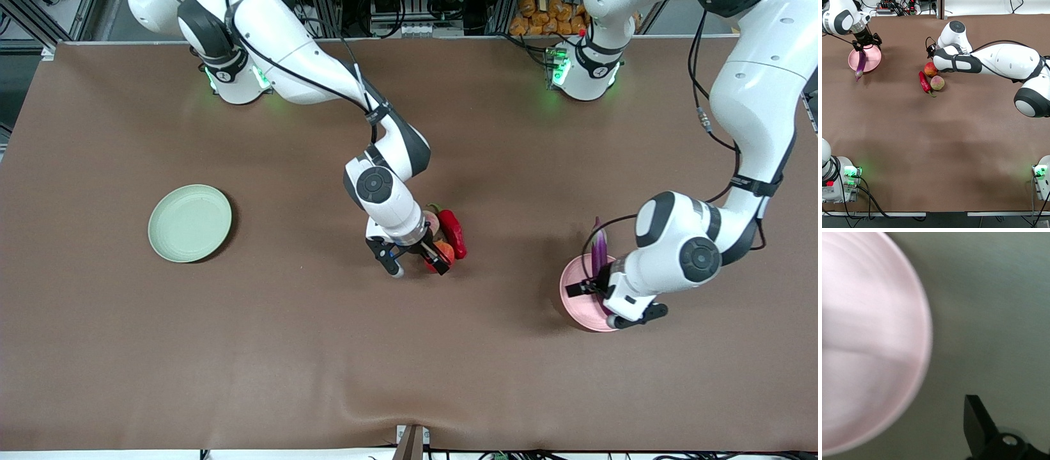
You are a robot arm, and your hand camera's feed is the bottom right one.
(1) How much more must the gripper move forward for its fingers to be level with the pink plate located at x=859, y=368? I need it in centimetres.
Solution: 5.3 centimetres
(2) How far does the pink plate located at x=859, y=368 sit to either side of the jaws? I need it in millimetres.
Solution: 24 millimetres left
